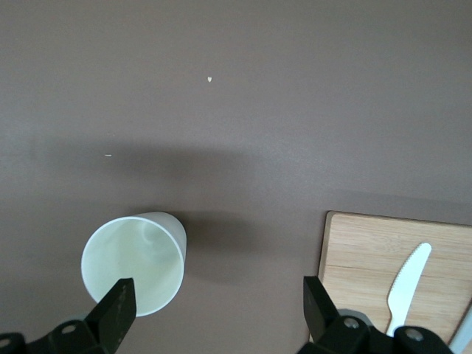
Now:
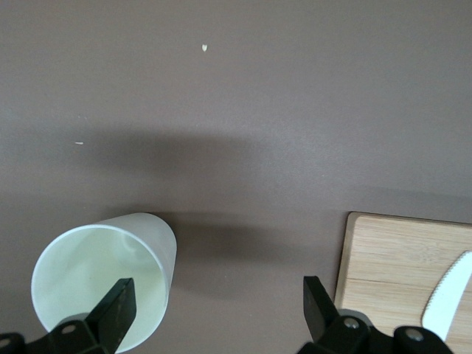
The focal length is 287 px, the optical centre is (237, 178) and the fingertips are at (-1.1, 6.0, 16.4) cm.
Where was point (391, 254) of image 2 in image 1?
[362, 245]
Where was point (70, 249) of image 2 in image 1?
[108, 237]
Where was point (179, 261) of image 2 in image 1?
[188, 251]
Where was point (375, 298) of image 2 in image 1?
[348, 281]
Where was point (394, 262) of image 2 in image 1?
[364, 251]
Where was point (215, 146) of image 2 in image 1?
[218, 157]
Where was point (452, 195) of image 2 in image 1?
[412, 197]
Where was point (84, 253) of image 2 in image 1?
[119, 240]
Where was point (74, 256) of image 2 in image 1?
[110, 243]
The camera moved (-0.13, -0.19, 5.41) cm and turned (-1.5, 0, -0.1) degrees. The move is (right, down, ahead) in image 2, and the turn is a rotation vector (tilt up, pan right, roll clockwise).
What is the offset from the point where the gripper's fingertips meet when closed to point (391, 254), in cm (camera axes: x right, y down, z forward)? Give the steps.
Match in image 1: (362, 245)
Lens distortion: small
Corrected for the turn = (362, 245) rotated by (1.5, 0, 0.1) degrees = (361, 237)
Shift in x = 361 - 391 = -30 px
Pixels from centre = 361 - 237 = 124 px
Depth = (focal length · move right - pixels from centre · move ahead) / shift = (287 · (-0.13) - 124 · 5.41) / (-30) = (-37.31 - 670.84) / (-30) = -708.15 / (-30) = 23.6 cm
Right of the camera = (x - centre x) · depth / focal length = (391 - 237) · 23.6 / 287 = 12.7 cm
Down from the camera = (y - centre y) · depth / focal length = (254 - 178) · 23.6 / 287 = 6.2 cm
Offset = (right, down, depth) - fingertips = (12.7, 6.2, 23.6) - (-1.1, 6.0, 16.4) = (13.8, 0.2, 7.2) cm
Would the fingertips close on that exact spot? no
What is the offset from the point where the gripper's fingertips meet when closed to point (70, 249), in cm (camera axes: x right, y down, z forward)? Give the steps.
Match in image 1: (108, 237)
Lens distortion: small
Corrected for the turn = (108, 237) rotated by (1.5, 0, 0.1) degrees = (109, 229)
Shift in x = 109 - 70 = 39 px
Pixels from centre = 109 - 237 = -128 px
Depth = (focal length · move right - pixels from centre · move ahead) / shift = (287 · (-0.13) - (-128) · 5.41) / 39 = (-37.31 - (-692.48)) / 39 = 655.17 / 39 = 16.8 cm
Right of the camera = (x - centre x) · depth / focal length = (70 - 237) · 16.8 / 287 = -9.8 cm
Down from the camera = (y - centre y) · depth / focal length = (249 - 178) · 16.8 / 287 = 4.2 cm
Offset = (right, down, depth) - fingertips = (-9.8, 4.2, 16.8) - (-1.1, 6.0, 16.4) = (-8.7, -1.8, 0.4) cm
Would the fingertips close on that exact spot? no
